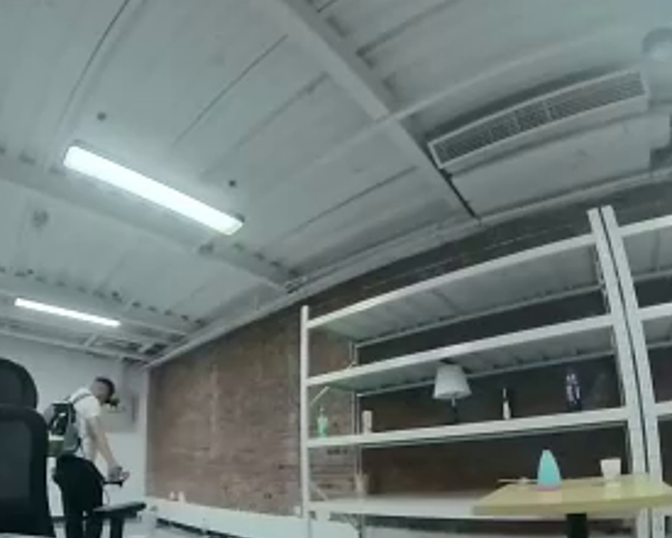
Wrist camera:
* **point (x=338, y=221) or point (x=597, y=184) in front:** point (x=597, y=184)
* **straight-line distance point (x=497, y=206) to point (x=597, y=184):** 69 centimeters
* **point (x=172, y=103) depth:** 223 centimeters
